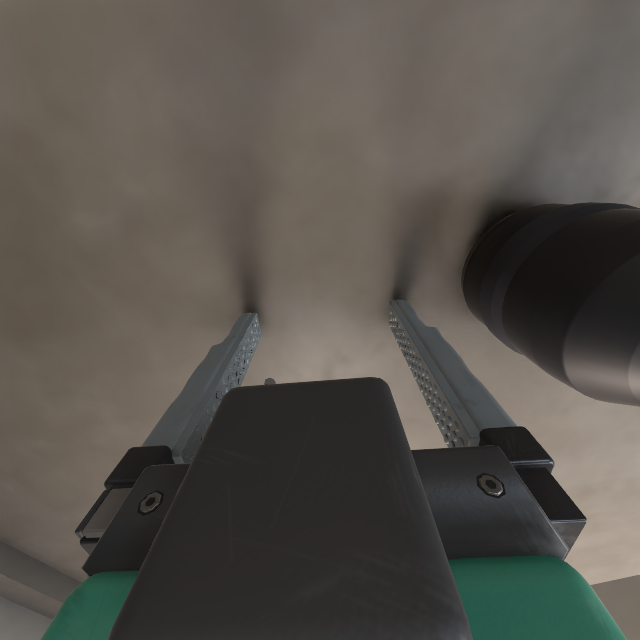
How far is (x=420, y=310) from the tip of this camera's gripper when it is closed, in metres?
0.062

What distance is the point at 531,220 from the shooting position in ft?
0.403

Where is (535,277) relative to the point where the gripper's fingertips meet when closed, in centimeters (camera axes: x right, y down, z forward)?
(8.1, -1.6, -6.5)

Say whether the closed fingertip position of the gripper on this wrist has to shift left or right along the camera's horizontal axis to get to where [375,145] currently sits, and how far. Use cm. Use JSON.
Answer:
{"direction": "right", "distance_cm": 2.5}

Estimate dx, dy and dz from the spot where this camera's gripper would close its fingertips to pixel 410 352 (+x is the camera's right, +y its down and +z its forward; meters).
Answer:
(0.039, 0.016, -0.046)

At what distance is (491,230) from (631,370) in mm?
86

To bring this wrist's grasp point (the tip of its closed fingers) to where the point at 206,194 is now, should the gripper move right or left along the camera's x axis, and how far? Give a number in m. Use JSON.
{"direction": "left", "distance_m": 0.062}

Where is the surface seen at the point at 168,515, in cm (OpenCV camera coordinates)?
(-1.8, 2.3, 3.1)

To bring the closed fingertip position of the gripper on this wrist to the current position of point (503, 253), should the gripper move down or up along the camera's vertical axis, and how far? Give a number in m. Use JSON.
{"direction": "up", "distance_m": 0.029}

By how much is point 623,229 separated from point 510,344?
0.196 ft

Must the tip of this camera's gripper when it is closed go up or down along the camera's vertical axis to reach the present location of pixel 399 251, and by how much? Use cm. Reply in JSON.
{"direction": "up", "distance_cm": 3.8}

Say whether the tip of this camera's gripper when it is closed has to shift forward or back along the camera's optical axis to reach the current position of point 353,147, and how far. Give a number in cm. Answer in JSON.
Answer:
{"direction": "back", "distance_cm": 3.6}

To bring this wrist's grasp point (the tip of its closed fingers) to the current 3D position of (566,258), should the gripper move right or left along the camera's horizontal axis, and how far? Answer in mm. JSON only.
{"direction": "right", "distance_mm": 86}

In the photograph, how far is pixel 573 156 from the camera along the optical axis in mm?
133

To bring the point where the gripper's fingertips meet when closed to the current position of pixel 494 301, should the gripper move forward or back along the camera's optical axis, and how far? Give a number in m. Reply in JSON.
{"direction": "back", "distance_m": 0.044}

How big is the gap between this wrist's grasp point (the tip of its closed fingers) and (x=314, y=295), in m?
0.016

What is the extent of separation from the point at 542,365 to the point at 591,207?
0.066 metres

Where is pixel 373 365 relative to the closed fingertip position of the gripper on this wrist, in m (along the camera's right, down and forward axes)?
(0.035, 0.033, 0.019)

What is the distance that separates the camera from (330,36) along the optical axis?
4.54 inches

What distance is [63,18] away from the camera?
0.374 feet
